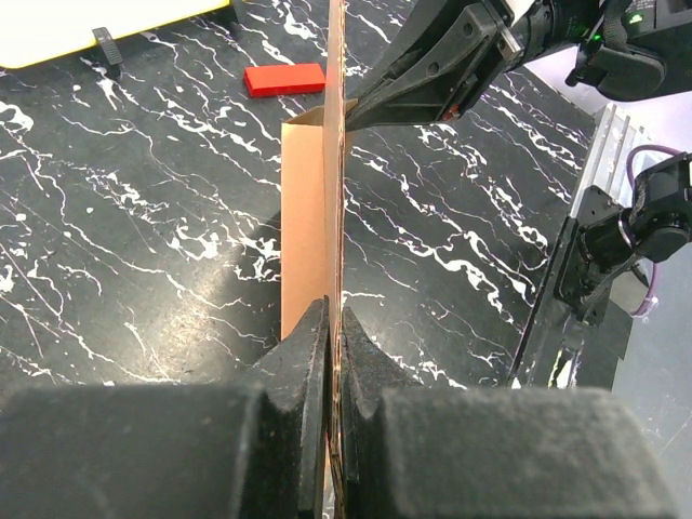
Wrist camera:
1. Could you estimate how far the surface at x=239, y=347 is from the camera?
35.6 cm
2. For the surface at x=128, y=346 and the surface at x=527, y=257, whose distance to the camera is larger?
the surface at x=527, y=257
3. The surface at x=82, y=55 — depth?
39.9 cm
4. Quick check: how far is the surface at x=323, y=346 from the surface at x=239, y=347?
26.6 cm
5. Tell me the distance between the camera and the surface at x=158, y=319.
34.2 cm
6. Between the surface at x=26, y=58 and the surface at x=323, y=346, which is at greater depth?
the surface at x=26, y=58
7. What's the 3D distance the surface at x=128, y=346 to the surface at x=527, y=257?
43.1 cm
